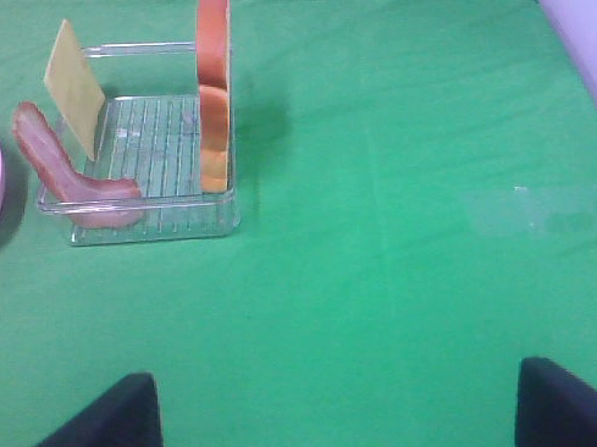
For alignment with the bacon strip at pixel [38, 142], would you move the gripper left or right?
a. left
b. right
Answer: a
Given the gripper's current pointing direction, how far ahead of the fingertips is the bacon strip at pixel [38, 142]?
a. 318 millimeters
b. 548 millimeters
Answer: a
